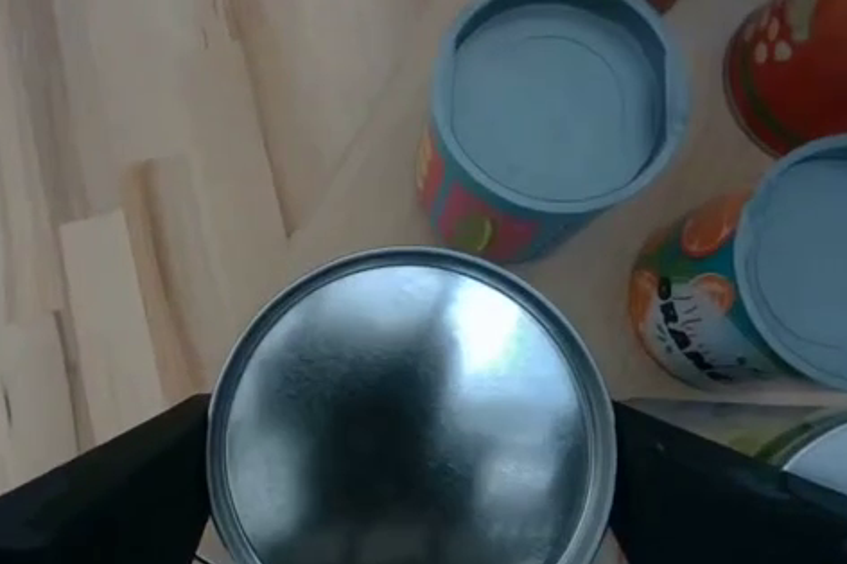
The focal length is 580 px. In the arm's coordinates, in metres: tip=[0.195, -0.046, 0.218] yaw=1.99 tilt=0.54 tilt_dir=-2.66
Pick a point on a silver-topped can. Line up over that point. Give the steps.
Silver-topped can: at (410, 440)
Where the gripper would land: (416, 430)
Error right in the image ≈ -0.002 m
Error up in the image ≈ -0.002 m
Image right, in the arm's axes = (cos(yaw), sin(yaw)) = (cos(1.99), sin(1.99)) = (-0.407, 0.913)
Image up, in the arm's axes = (-sin(yaw), cos(yaw)) = (-0.913, -0.407)
Move = error right * image right + error up * image up = -0.002 * (-0.407, 0.913) + (-0.002) * (-0.913, -0.407) = (0.003, -0.001) m
New position = tip + move = (0.195, -0.046) + (0.003, -0.001) = (0.198, -0.047) m
Length of the move = sqrt(0.003^2 + (-0.001)^2) = 0.003 m
Lined up before moving (within 0.02 m)? 0.003 < 0.02, so yes
